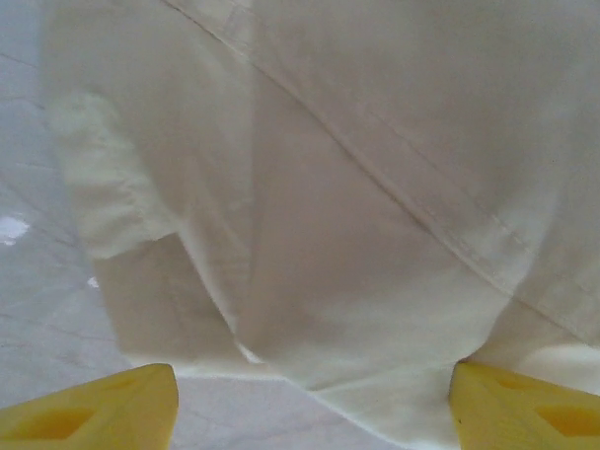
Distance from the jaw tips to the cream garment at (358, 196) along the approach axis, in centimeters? about 1 cm
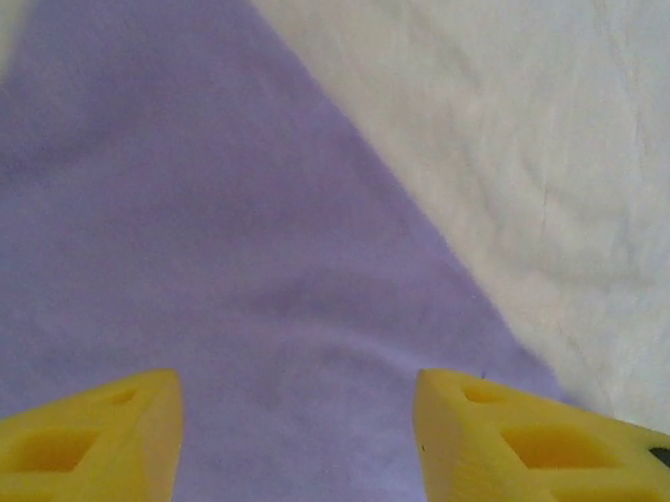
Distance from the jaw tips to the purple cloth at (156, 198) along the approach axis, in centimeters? about 7 cm
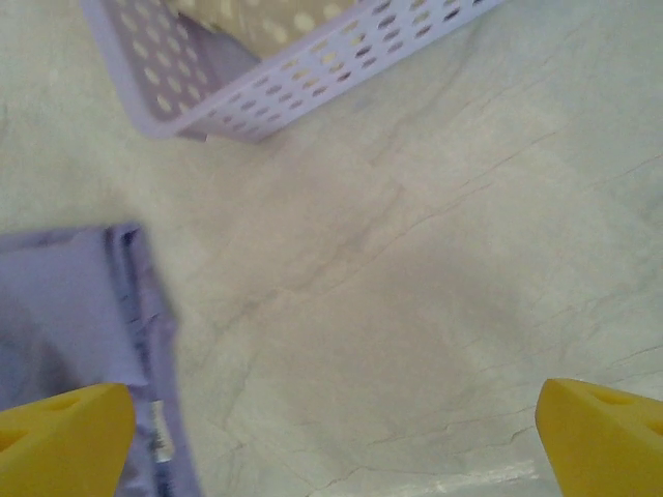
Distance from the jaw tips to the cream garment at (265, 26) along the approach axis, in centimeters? about 19 cm
